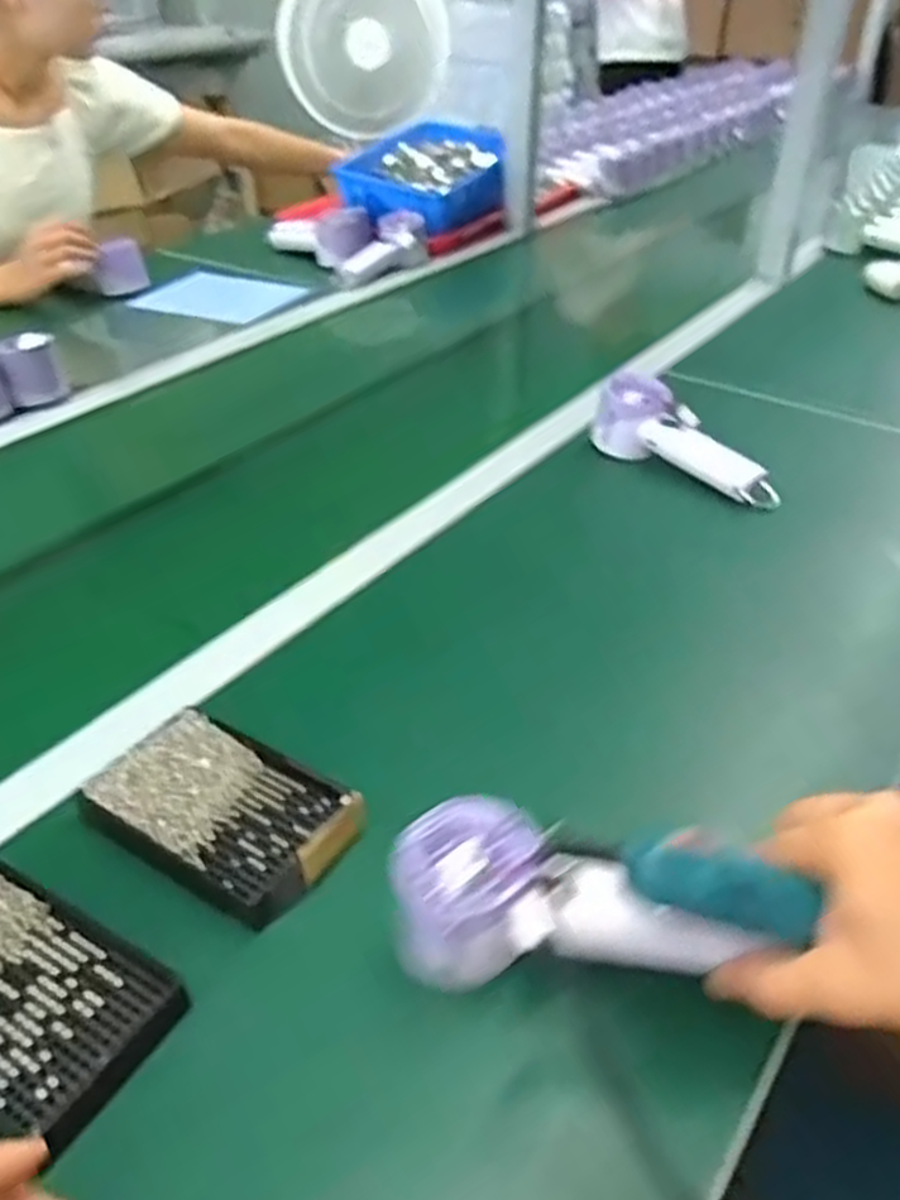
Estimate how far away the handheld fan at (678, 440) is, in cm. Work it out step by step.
Edges: (589, 430), (780, 499)
Real span: about 19.1 cm
Span in the image = sqrt((780 - 589)^2 + (499 - 430)^2) = 203 px
Focal length: about 940 px
Depth = focal length * real span / span in the image = 940 * 19.1 / 203 = 88.4 cm
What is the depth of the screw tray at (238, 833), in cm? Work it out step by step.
Edges: (131, 748), (325, 876)
Real span: about 13.0 cm
Span in the image = sqrt((325 - 131)^2 + (876 - 748)^2) = 232 px
Depth = focal length * real span / span in the image = 940 * 13.0 / 232 = 52.7 cm
